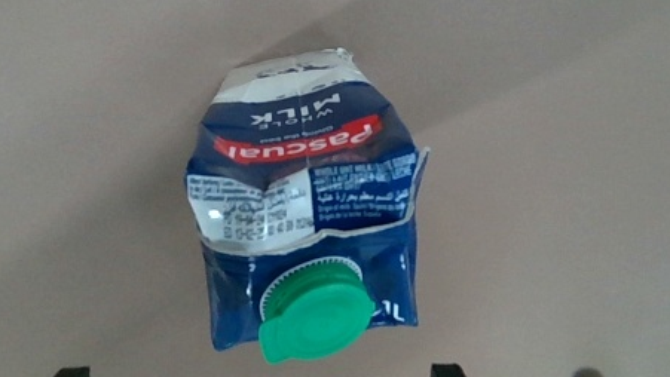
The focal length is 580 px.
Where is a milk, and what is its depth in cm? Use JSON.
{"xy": [305, 208], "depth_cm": 15.7}
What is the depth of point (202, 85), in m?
0.348
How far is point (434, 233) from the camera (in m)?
0.392
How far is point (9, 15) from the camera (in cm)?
33.0
